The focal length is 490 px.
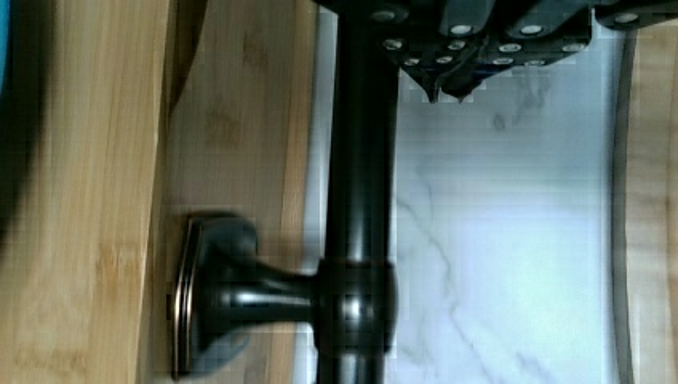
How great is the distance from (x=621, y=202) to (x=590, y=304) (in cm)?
4.3

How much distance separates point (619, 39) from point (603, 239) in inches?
3.30

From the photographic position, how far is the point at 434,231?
0.705ft

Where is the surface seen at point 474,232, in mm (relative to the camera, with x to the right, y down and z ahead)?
(55, 20, 211)

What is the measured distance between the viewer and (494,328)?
0.206 m

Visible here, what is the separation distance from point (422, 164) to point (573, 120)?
0.064 metres

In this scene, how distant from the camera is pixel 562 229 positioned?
0.203 metres

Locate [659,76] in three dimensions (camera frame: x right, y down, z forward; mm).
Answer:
(123, -43, 194)

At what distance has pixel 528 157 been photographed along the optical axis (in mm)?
207

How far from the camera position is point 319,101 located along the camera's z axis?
0.224m

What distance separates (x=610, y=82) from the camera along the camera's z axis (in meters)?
0.206

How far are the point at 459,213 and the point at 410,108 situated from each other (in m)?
0.053

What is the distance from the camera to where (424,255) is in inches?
8.49

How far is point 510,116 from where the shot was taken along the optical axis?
21.1 centimetres

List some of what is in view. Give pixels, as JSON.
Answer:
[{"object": "bar handle", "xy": [360, 199]}]
